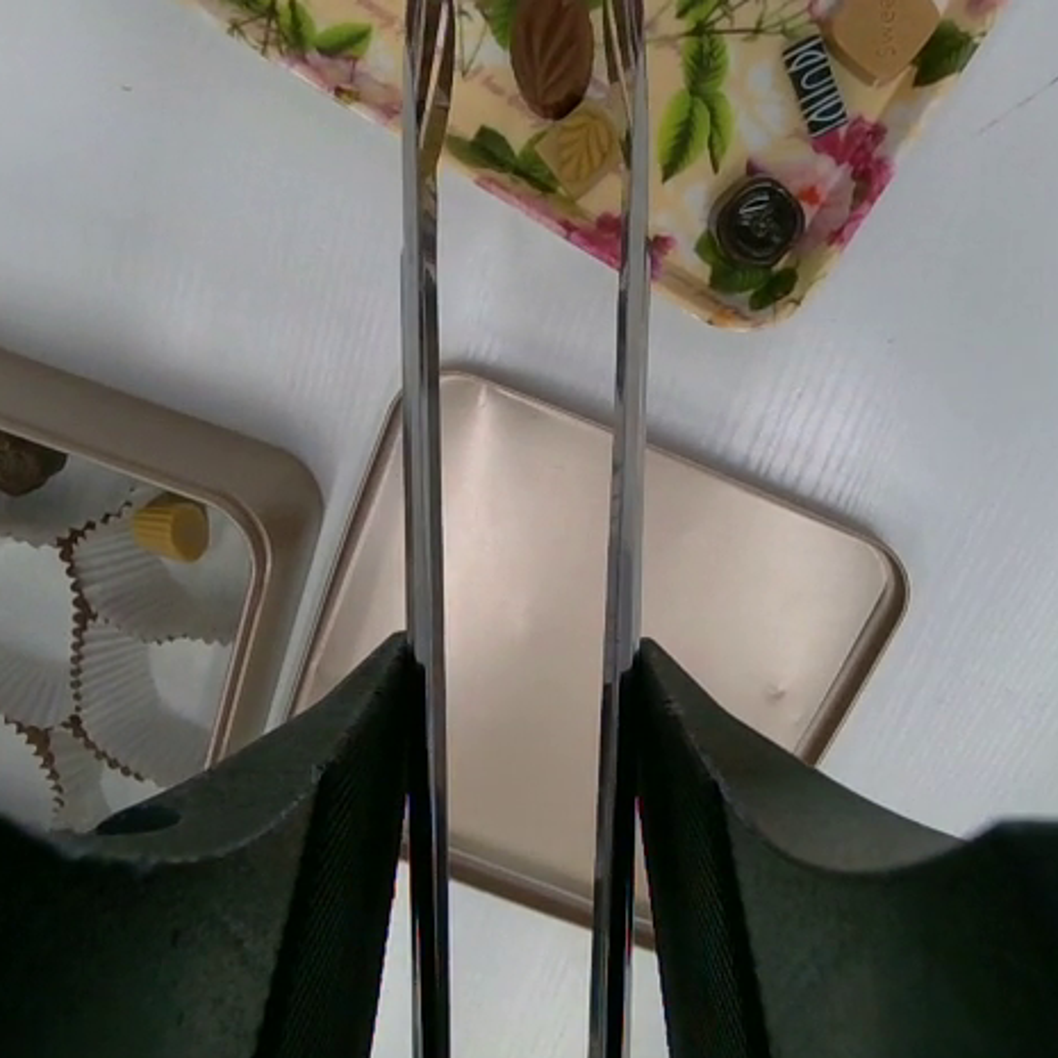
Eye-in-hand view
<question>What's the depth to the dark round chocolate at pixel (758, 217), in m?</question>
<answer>0.259 metres</answer>
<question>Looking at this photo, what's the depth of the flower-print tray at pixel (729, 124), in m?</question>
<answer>0.262 metres</answer>
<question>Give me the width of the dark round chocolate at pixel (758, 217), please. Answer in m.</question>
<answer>0.024 metres</answer>
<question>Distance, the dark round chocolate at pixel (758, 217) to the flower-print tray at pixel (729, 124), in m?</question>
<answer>0.030 metres</answer>
